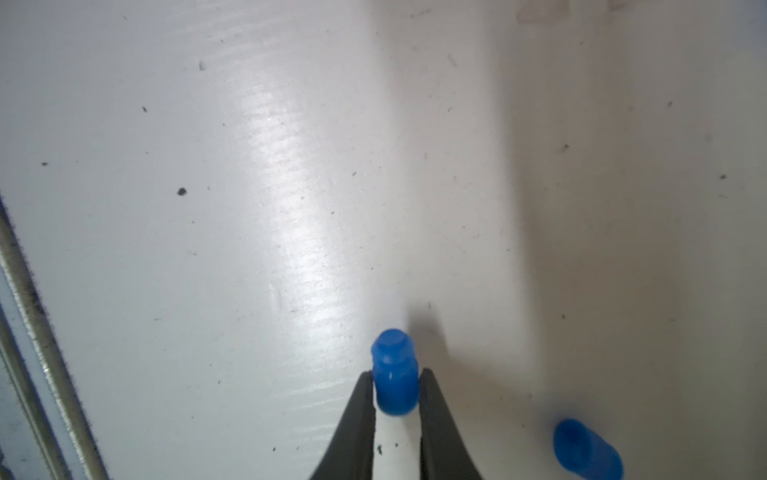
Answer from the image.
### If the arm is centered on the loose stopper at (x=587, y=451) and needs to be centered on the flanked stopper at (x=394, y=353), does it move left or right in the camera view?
Left

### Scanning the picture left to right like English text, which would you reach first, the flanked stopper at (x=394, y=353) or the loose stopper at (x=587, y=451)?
The flanked stopper

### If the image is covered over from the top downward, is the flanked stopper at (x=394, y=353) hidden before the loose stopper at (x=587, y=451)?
Yes

